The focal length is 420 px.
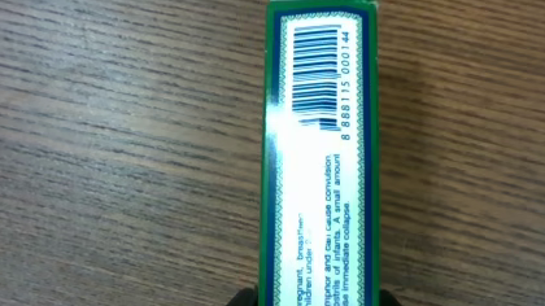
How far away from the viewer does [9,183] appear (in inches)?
5.26

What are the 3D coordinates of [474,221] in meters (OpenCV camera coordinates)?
(0.057, 0.019, 0.113)

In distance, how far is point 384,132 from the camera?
11.9cm

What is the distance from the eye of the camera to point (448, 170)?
116 mm

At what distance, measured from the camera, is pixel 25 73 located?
136mm

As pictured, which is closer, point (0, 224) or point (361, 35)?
point (361, 35)

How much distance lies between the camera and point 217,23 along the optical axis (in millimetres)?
130

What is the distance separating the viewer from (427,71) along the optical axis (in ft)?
0.391

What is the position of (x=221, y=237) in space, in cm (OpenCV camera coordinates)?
(-1.4, 2.4, 12.3)

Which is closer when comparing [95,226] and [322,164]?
[322,164]

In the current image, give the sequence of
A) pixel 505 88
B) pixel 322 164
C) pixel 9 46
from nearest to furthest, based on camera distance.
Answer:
pixel 322 164 < pixel 505 88 < pixel 9 46

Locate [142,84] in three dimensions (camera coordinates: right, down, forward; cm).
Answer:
(-3.9, -2.0, 13.1)

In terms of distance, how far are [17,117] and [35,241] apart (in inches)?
1.50

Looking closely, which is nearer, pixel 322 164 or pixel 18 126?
pixel 322 164

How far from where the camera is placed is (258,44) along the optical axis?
0.127 meters

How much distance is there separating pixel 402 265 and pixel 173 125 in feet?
0.256

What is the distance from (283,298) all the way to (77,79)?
0.095 m

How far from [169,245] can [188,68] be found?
5.3 cm

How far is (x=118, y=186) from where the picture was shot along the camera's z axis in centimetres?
12.9

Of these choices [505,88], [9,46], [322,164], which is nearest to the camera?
[322,164]

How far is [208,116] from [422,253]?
73mm

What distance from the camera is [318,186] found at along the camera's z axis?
8.3 cm
